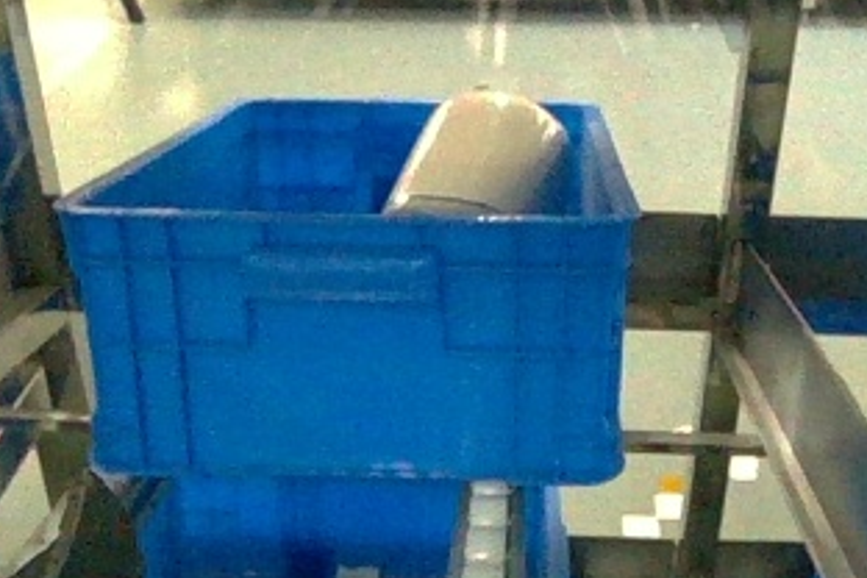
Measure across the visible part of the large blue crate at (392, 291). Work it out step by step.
Real size ≈ 29.9 cm
Endpoints: (83, 286), (625, 295)
Apparent size = √((625 − 83)² + (295 − 286)²) = 542 px
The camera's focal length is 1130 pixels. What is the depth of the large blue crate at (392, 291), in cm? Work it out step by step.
Depth = focal length × real size ÷ apparent size = 1130 × 29.9 ÷ 542 = 62.3 cm
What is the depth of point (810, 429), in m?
0.734
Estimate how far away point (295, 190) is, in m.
1.010
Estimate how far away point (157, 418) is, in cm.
64.7
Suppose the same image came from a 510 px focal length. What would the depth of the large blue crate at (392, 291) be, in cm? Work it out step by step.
Depth = focal length × real size ÷ apparent size = 510 × 29.9 ÷ 542 = 28.1 cm
